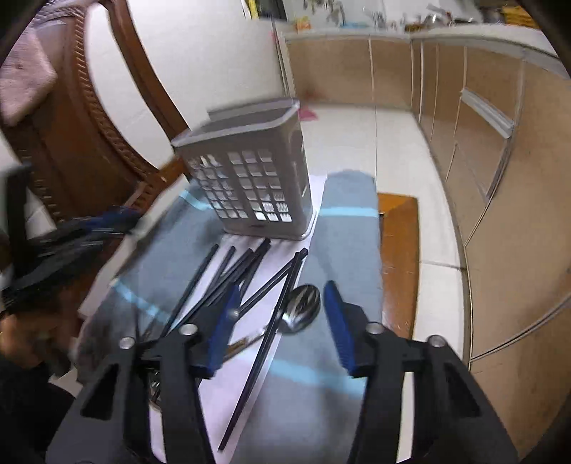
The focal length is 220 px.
Can you estimate how far the spot at (x=192, y=72) is from the spot at (x=170, y=113)? Report lengths in meters. 0.716 meters
Next, the distance between the spot at (x=158, y=115) and the spot at (x=377, y=109). Report lengths in meters. 2.005 meters
Find the depth of the spot at (x=192, y=72). Report lengths in meters. 0.763 meters
Between the spot at (x=415, y=274) and the spot at (x=286, y=134), how far is it? Report lengths in meters. 0.210 meters
Can you tell how far the spot at (x=158, y=115) is from the camera? Report lengths in meters. 0.317 meters
